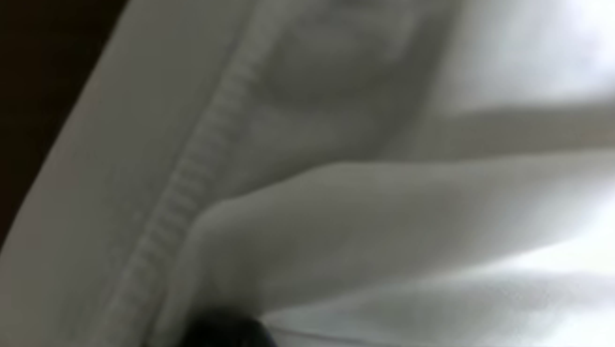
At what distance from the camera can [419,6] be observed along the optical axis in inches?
3.72

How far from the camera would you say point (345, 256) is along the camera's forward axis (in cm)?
10.2

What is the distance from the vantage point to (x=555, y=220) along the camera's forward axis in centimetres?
11.0

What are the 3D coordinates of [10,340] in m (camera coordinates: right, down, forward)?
(-0.045, 0.025, 0.088)

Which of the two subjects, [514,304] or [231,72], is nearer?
[231,72]

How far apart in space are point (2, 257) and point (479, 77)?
0.08m

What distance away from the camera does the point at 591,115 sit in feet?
0.35

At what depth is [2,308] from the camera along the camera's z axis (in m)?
0.09

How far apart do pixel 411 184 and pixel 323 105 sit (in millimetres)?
20

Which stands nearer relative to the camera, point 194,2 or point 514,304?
point 194,2

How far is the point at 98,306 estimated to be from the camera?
0.09 meters

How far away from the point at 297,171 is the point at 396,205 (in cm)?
1.8

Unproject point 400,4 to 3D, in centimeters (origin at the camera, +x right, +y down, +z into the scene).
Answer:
(1.4, -2.6, 9.3)

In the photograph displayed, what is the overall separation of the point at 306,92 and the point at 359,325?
0.133 ft

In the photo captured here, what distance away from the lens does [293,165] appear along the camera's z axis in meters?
0.10

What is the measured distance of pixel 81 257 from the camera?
0.288 feet

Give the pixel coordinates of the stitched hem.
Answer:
(186, 201)
